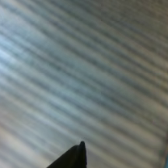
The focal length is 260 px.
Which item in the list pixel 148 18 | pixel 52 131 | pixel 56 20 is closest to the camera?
pixel 148 18

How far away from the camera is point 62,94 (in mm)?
158

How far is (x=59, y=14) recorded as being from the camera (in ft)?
0.471

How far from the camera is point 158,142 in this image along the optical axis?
141 mm

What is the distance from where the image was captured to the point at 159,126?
0.138 m

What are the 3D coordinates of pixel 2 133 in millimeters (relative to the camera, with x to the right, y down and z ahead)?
(-49, 30, 186)

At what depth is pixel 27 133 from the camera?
17.7 centimetres

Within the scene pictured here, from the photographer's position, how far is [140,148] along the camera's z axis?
0.483 feet

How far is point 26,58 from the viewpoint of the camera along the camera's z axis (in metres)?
0.161

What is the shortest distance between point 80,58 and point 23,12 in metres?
0.040

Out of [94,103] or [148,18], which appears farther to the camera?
[94,103]

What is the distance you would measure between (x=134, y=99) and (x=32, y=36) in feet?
0.217

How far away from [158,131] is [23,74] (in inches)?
3.31

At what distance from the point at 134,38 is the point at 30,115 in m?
0.082

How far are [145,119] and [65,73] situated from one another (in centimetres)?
5.1

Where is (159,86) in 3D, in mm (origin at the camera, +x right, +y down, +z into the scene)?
(39, 1, 132)

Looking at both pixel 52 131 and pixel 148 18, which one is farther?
pixel 52 131

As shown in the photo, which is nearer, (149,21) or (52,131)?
(149,21)

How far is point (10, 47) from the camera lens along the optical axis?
0.535ft

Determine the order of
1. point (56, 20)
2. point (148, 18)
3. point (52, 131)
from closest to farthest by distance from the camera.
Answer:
point (148, 18) < point (56, 20) < point (52, 131)

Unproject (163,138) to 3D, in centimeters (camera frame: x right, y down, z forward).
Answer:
(4.3, 3.0, 14.0)

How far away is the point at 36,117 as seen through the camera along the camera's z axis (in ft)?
0.559

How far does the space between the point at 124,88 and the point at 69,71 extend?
0.108 ft
